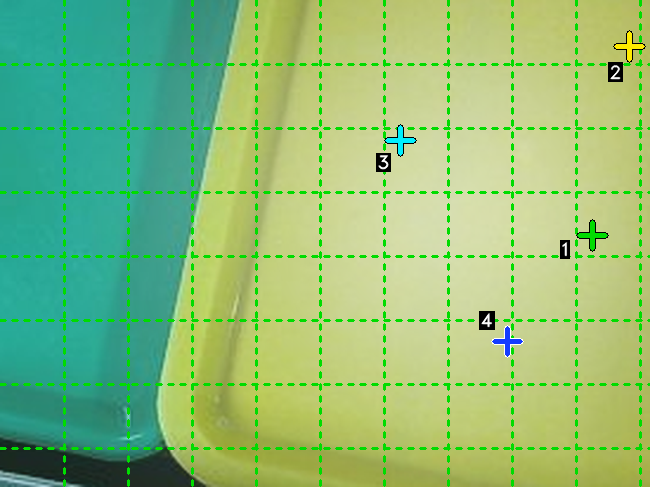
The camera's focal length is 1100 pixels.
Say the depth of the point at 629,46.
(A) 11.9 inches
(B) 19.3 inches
(B)
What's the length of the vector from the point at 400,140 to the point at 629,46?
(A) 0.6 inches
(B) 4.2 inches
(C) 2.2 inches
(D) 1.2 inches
(B)
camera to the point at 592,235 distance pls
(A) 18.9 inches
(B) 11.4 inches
(A)
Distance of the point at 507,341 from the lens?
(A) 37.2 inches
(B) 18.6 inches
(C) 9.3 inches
(B)
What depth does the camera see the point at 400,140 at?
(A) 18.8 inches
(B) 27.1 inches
(A)
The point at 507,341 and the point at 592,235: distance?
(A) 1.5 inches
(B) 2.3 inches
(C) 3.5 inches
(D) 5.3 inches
(B)
